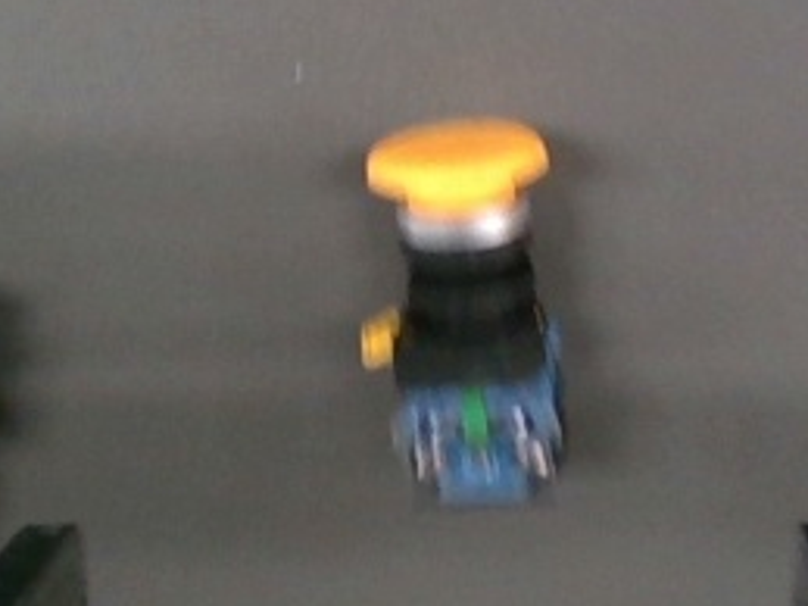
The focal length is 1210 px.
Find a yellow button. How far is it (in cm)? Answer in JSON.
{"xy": [447, 167], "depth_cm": 25.7}
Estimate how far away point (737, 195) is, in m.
0.27
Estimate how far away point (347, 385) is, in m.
0.29
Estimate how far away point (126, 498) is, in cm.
30.4
